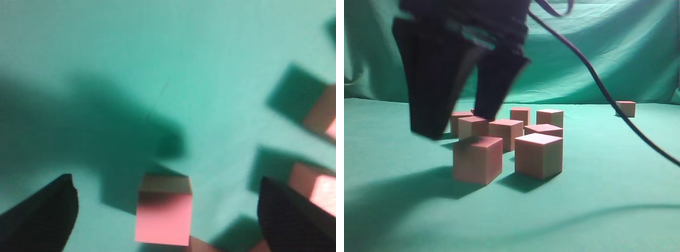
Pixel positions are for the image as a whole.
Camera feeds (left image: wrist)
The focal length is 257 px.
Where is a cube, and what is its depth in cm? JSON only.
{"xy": [163, 221], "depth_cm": 13.1}
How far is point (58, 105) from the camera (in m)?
0.168
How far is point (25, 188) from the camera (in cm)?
17.4
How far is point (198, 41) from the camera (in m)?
0.163
